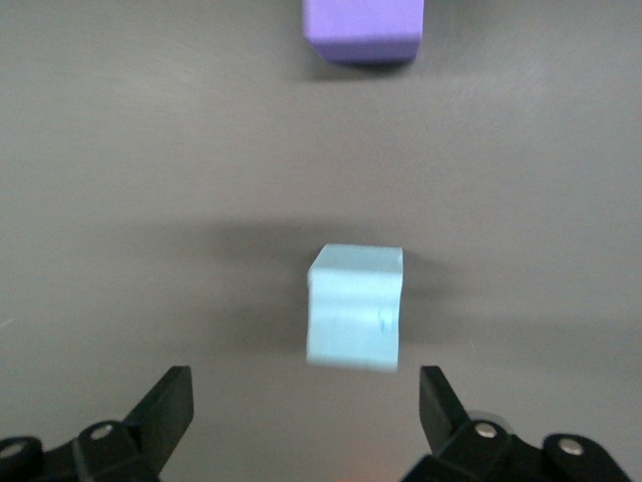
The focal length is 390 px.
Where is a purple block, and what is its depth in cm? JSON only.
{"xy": [346, 30], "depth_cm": 20.6}
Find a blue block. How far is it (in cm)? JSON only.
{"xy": [355, 281], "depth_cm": 23.0}
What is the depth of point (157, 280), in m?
0.333
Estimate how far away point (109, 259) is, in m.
0.336
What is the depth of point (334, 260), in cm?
25.7
